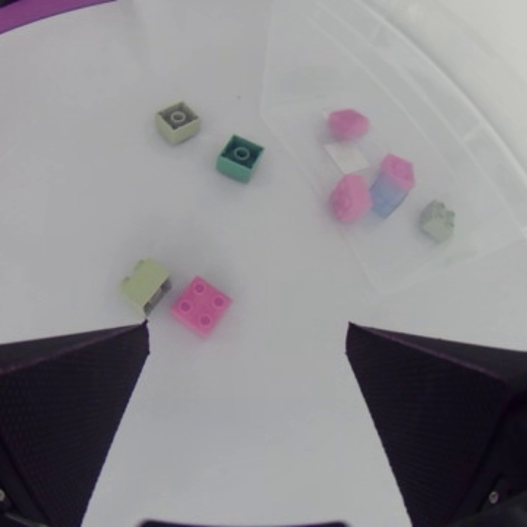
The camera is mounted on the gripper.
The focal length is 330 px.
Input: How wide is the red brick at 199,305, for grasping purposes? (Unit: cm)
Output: 3.1 cm, roughly.
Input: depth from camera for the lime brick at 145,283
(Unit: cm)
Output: The camera is 20.9 cm from the lime brick at 145,283.
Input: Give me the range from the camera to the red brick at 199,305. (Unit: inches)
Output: 8.8 in from the camera.
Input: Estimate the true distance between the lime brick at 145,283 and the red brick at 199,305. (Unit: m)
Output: It's about 0.040 m.
